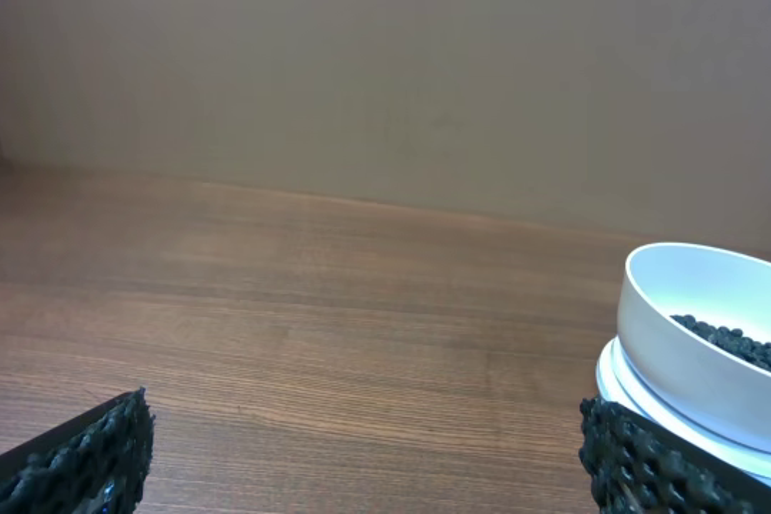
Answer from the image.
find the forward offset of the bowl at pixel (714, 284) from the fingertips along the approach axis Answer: 24.4 cm
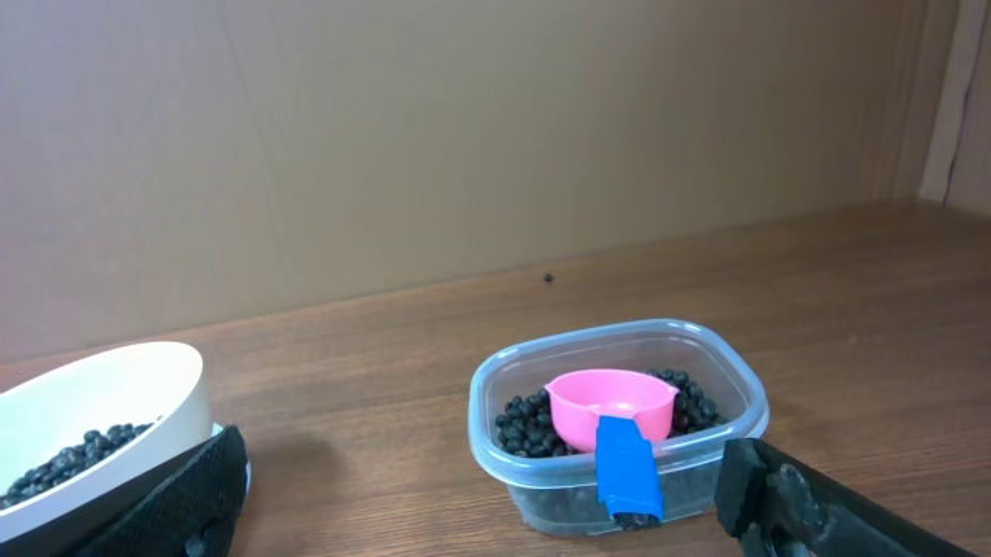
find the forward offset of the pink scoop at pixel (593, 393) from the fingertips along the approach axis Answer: 18.7 cm
